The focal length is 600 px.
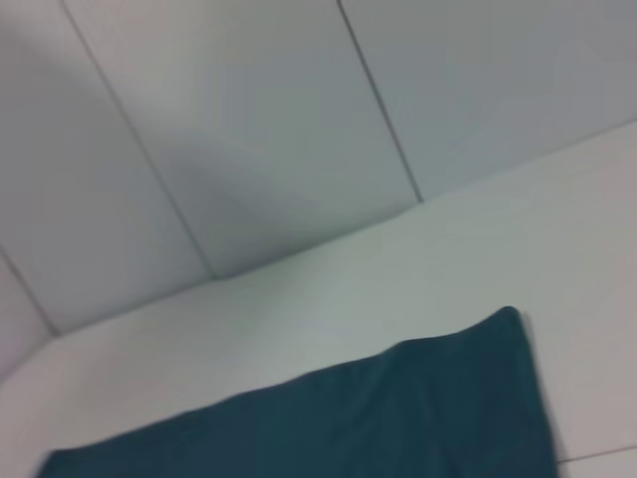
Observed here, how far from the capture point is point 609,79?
805mm

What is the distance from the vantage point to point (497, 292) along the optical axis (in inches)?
22.91

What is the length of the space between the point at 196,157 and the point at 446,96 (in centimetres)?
40.2

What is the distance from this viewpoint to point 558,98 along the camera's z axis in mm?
826

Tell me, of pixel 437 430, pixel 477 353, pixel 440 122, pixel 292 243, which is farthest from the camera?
pixel 292 243

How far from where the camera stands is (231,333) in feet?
2.615

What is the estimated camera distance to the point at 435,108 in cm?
85.8

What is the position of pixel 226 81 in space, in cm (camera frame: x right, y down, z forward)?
(-14.6, -24.0, 90.6)

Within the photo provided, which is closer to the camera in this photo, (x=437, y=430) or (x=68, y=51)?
(x=437, y=430)

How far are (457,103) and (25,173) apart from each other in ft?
2.441

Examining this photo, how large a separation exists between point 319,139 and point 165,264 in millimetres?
371

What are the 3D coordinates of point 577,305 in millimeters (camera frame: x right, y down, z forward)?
(210, 53, 504)

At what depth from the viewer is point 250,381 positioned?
641mm

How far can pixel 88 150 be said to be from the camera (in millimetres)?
1015

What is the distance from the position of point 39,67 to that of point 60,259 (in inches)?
13.60

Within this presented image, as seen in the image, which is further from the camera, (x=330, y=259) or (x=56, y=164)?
(x=56, y=164)

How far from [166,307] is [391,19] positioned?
59.0cm

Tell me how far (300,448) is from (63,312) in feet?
2.731

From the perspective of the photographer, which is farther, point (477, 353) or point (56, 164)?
point (56, 164)

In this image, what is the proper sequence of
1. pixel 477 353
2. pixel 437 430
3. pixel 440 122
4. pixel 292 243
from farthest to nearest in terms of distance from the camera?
pixel 292 243
pixel 440 122
pixel 477 353
pixel 437 430

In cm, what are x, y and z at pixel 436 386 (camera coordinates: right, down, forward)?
(8.9, 11.6, 48.2)

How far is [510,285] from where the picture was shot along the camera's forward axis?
58.3cm

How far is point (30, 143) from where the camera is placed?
103.7 cm
